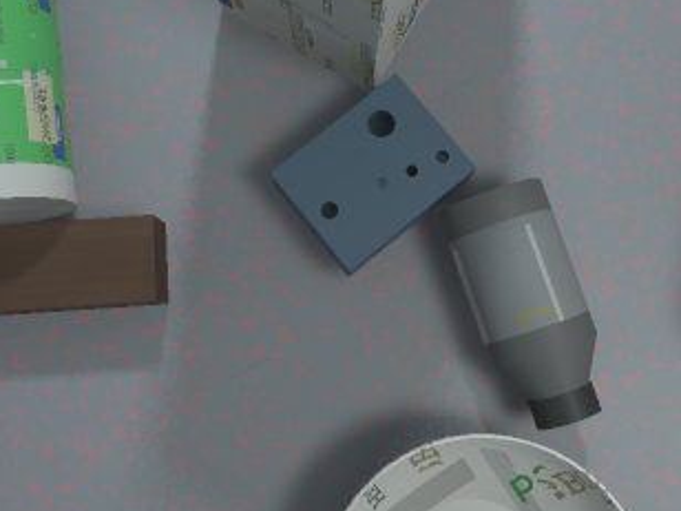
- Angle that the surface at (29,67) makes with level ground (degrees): 52°
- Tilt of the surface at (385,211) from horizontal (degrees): 0°
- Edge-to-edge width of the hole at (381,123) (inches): 0.5 in
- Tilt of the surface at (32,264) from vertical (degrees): 90°
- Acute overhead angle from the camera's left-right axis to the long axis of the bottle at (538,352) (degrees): 72°
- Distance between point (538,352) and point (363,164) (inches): 4.4 in
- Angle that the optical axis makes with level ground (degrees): 84°
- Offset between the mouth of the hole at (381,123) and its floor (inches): 0.8 in
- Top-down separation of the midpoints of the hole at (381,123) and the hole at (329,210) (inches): 1.8 in
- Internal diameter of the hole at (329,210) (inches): 0.3 in
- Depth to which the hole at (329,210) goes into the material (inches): 0.5 in
